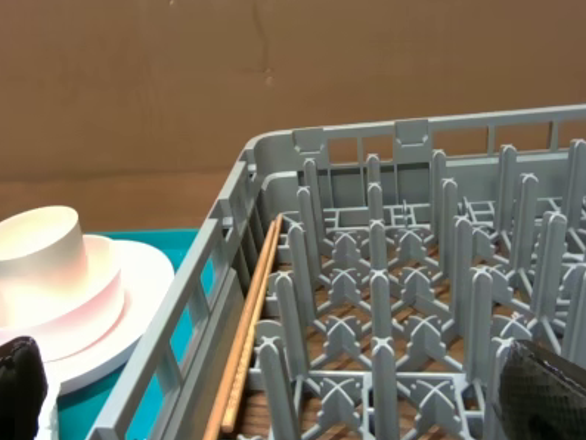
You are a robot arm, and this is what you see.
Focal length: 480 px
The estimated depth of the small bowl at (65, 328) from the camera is 0.338 m.
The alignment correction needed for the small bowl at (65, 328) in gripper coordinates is 0.146 m left and 0.159 m down.
